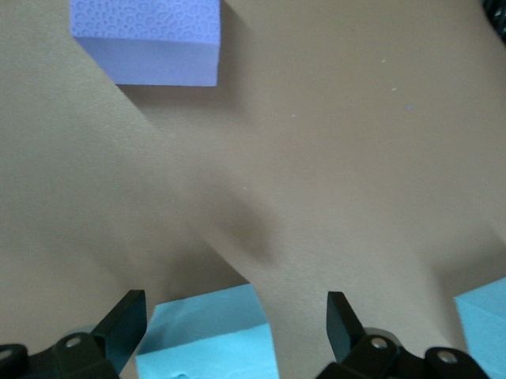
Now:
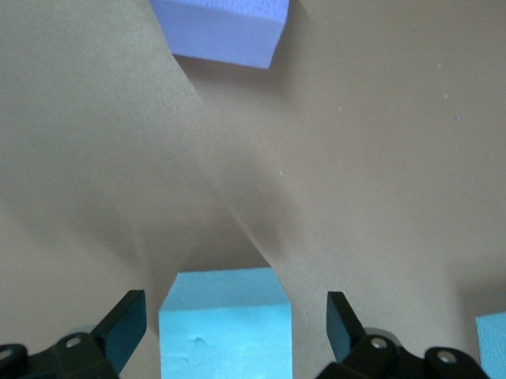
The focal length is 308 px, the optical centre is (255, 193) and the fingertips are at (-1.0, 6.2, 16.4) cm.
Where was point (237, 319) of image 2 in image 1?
[218, 347]
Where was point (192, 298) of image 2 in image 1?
[170, 332]
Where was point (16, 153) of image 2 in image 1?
out of view
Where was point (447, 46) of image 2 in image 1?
[388, 42]
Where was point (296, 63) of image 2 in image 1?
[243, 77]
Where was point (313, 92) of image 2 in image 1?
[265, 103]
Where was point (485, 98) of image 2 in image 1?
[431, 86]
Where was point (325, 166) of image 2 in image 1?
[288, 174]
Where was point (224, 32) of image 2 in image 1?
[162, 59]
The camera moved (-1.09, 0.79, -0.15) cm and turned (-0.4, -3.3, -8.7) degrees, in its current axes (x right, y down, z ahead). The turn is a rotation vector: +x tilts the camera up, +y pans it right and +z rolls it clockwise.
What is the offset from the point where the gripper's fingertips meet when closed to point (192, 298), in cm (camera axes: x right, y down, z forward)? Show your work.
Same point in image 1: (170, 332)
Lens distortion: small
Corrected for the turn = (170, 332) rotated by (0.4, 3.3, 8.7) degrees = (170, 314)
Shift in x = 170 - 192 = -22 px
Pixels from centre = 170 - 255 = -85 px
Depth = (focal length * move right - pixels from centre * move ahead) / shift = (308 * (-1.09) - (-85) * (-0.15)) / (-22) = (-335.72 - 12.75) / (-22) = -348.47 / (-22) = 15.8 cm
Right of the camera = (x - centre x) * depth / focal length = (192 - 255) * 15.8 / 308 = -3.2 cm
Down from the camera = (y - centre y) * depth / focal length = (298 - 193) * 15.8 / 308 = 5.4 cm
From the fingertips = (right, down, depth) - fingertips = (-3.2, 5.4, 15.8) - (-1.0, 6.2, 16.4) = (-2.2, -0.8, -0.6) cm
Between the fingers? maybe
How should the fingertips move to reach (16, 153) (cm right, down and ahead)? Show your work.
Same point in image 1: out of view, so can't triangulate
Depth by eye ≈ 18.1 cm
Right of the camera ≈ -14.2 cm
Down from the camera ≈ -2.4 cm
From the fingertips = (right, down, depth) - fingertips = (-14.2, -2.4, 18.1) - (-1.0, 6.2, 16.4) = (-13.2, -8.6, 1.7) cm
Between the fingers? no
